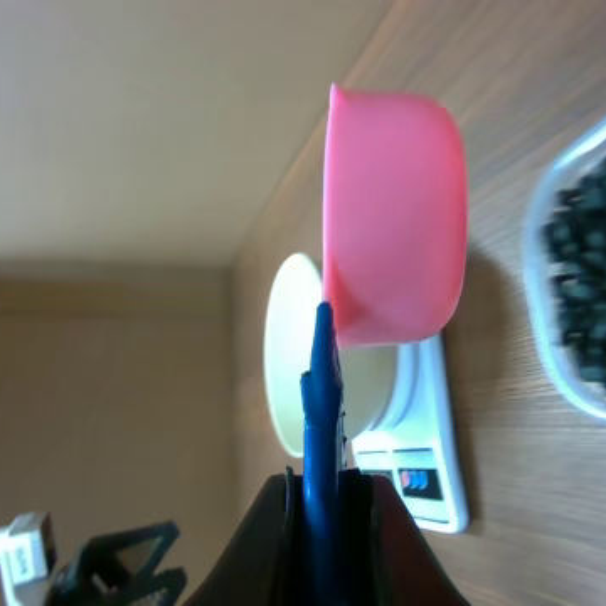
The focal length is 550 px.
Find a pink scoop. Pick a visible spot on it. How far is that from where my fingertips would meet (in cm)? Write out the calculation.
Where the fingertips would meet: pixel (331, 502), depth ~ 9.5 cm
Pink scoop: pixel (393, 152), depth ~ 13.1 cm
Ahead = object depth - fingertip depth = 13.1 - 9.5 = 3.6 cm
Right of the fingertips ~ 1.5 cm
Down from the fingertips ~ -7.1 cm
Total distance = sqrt(ahead**2 + right**2 + down**2) = sqrt(3.6**2 + 1.5**2 + (-7.1)**2) = 8.1 cm
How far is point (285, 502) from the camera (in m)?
0.080
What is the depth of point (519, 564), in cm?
35.0
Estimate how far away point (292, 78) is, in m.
0.626
